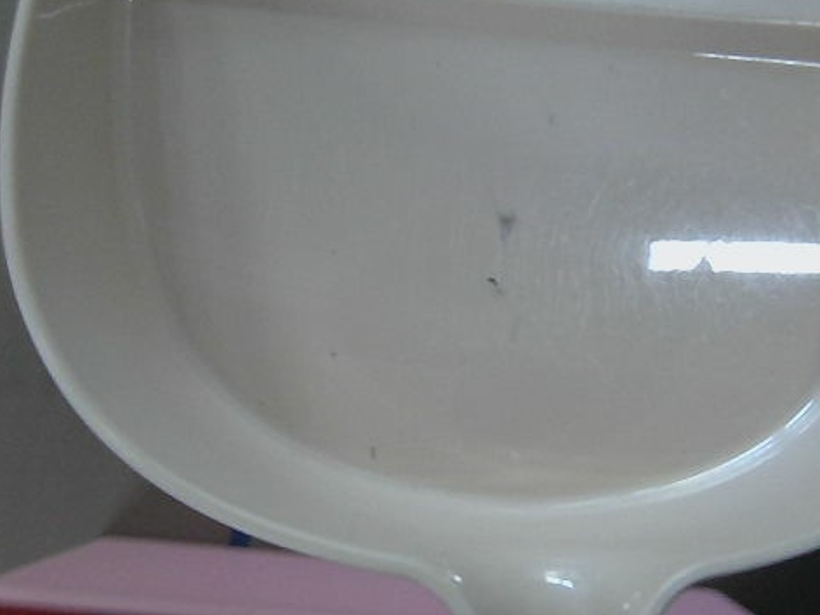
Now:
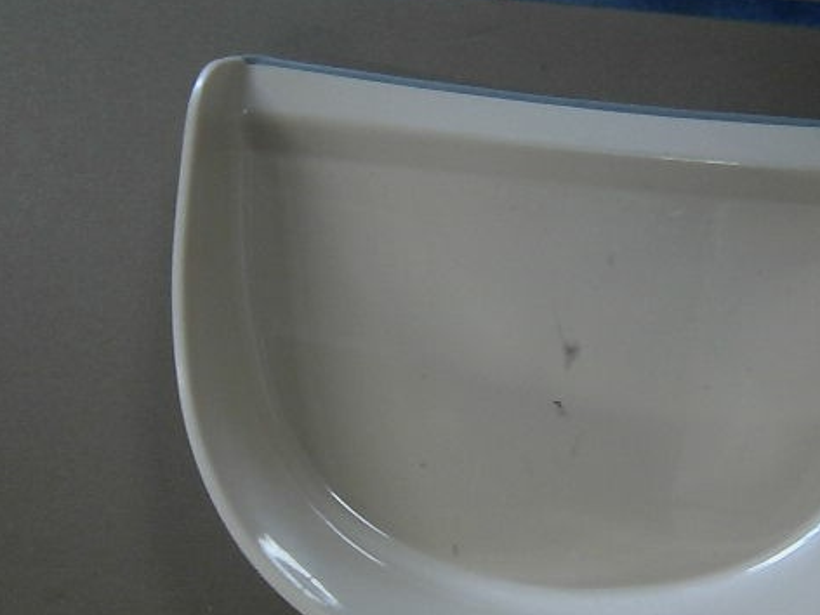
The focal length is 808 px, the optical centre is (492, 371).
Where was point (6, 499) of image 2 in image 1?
out of view
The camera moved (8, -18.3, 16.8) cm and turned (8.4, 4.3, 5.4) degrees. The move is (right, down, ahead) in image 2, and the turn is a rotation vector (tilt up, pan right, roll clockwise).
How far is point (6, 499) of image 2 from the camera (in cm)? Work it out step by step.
In image 1: out of view, so can't triangulate
Estimated depth ≈ 22.6 cm
